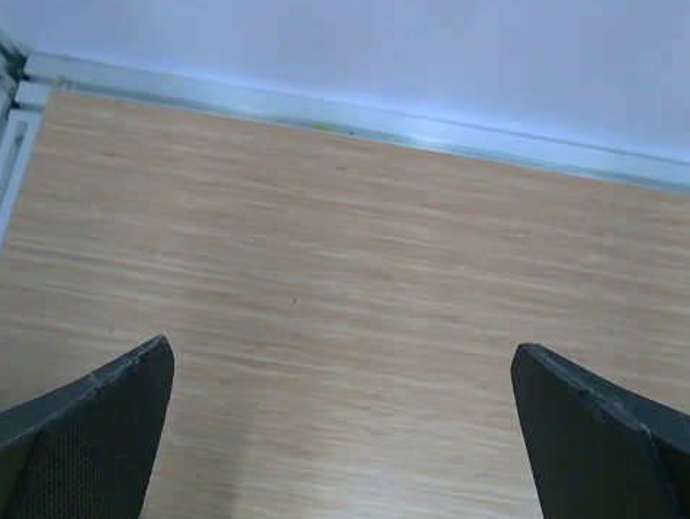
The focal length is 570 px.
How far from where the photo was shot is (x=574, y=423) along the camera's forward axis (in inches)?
4.36

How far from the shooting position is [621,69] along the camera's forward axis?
42.6 cm

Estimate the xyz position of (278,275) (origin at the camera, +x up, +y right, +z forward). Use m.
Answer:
(-0.014, -0.056, 0.481)

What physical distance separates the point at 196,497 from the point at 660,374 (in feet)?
1.274

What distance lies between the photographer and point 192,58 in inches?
20.21

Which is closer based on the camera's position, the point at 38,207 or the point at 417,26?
the point at 417,26

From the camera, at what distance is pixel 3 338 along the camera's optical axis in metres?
0.461

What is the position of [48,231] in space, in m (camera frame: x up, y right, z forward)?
(0.023, -0.250, 0.488)

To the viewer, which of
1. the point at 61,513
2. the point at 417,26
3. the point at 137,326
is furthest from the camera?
the point at 137,326

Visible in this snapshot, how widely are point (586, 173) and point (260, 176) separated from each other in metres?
0.295

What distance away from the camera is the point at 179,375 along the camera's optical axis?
0.455 metres

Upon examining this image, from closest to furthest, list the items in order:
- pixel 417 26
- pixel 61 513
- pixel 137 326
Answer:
pixel 61 513
pixel 417 26
pixel 137 326

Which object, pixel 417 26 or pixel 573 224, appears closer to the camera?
pixel 417 26

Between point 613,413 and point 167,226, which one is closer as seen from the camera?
point 613,413

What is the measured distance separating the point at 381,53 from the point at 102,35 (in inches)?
9.63

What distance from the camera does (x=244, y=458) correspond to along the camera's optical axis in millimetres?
439

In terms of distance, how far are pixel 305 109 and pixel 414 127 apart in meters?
0.102

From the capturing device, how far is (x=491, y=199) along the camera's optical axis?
1.651 ft

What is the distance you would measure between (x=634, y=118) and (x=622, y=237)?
102 millimetres

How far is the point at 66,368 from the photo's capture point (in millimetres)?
455

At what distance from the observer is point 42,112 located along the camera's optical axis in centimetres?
53.4

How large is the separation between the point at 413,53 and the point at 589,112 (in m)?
0.163

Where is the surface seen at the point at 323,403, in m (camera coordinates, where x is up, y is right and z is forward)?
(-0.115, -0.017, 0.452)
